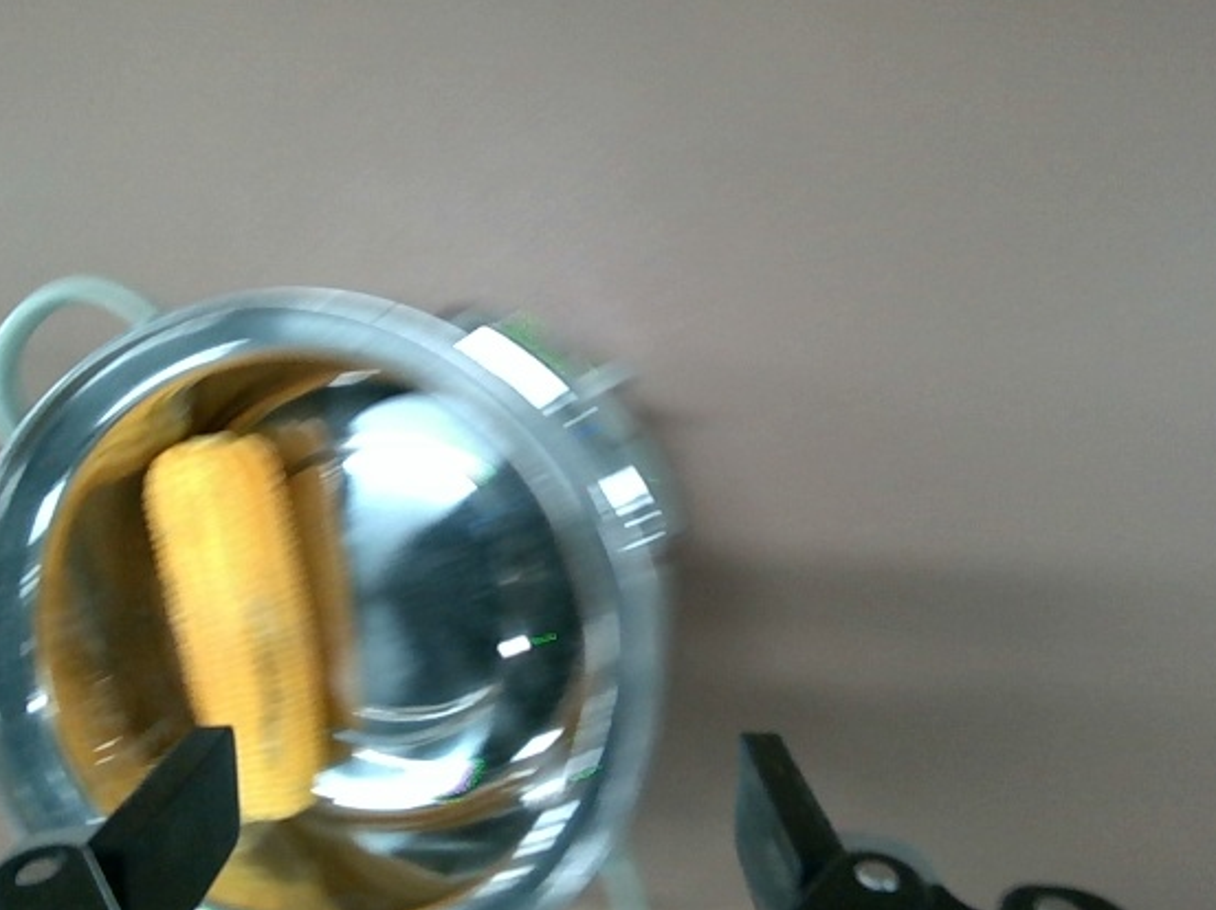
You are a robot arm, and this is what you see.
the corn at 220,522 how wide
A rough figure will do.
Close to 0.05 metres.

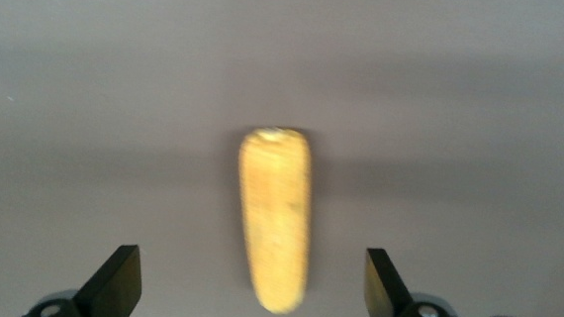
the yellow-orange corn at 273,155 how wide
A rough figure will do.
Close to 0.05 metres.

